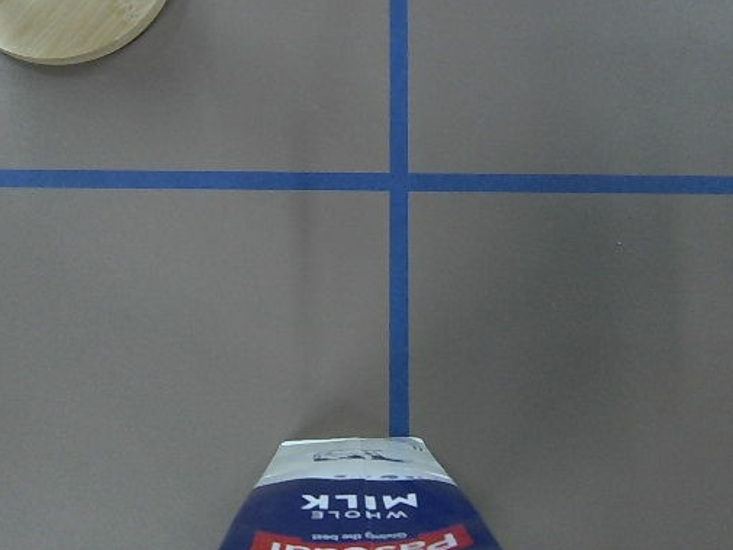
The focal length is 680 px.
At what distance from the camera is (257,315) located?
1.159 ft

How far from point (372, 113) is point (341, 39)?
0.148 ft

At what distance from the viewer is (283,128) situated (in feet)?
1.195

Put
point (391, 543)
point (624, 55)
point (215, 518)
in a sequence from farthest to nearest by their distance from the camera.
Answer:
point (624, 55)
point (215, 518)
point (391, 543)

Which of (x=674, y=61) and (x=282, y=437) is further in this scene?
(x=674, y=61)

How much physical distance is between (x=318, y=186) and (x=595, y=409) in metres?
0.186

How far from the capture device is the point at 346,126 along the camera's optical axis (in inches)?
14.40

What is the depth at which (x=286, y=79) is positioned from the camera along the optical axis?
367 mm

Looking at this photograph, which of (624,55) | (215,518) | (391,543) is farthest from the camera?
(624,55)

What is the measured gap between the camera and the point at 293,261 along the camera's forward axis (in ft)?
1.171

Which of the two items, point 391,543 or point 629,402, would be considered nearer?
point 391,543

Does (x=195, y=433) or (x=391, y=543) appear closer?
(x=391, y=543)

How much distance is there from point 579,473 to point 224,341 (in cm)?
19.6

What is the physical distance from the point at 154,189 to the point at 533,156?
20.5 centimetres

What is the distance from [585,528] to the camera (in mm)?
350

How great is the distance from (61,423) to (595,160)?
1.032 ft

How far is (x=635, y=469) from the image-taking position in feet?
1.162

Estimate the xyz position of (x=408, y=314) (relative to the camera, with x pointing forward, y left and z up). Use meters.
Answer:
(0.357, -0.022, -0.021)

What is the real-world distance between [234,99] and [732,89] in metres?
0.272

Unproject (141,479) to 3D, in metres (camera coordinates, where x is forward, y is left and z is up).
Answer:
(0.342, 0.115, -0.105)

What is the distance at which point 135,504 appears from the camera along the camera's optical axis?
0.341m

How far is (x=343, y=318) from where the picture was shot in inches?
13.98

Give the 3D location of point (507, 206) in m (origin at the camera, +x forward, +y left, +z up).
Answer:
(0.365, -0.075, 0.037)
